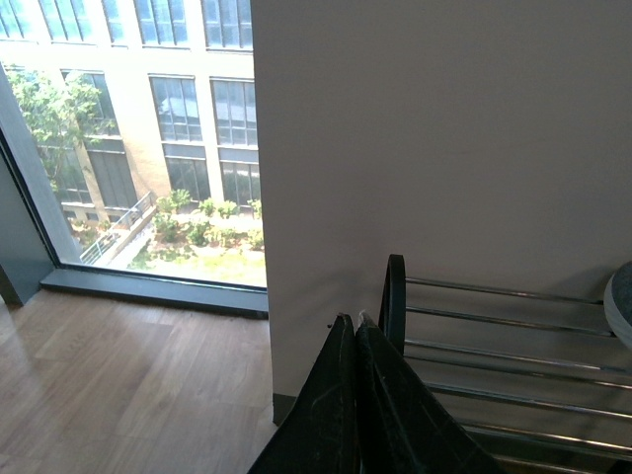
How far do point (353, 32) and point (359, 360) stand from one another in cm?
40.2

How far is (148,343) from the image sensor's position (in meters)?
1.141

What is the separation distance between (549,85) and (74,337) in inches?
50.97

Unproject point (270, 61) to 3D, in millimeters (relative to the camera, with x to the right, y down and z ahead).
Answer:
(-50, -200, 434)

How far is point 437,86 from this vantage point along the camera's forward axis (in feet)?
1.365

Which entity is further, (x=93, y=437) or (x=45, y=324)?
(x=45, y=324)

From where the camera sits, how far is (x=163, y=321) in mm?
1219

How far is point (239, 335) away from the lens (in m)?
1.178

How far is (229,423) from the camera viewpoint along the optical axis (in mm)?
909

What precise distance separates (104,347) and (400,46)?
3.675 ft

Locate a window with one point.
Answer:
(129,148)

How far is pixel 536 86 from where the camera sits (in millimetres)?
399

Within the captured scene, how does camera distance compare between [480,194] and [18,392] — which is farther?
[18,392]

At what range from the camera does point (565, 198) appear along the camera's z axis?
1.503 feet

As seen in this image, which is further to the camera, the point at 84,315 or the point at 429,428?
the point at 84,315

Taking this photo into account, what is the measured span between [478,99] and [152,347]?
106.3 centimetres

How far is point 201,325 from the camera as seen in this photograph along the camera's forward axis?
1.209 metres

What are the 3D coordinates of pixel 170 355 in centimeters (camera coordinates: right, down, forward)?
(-40.7, 31.8, 110.5)
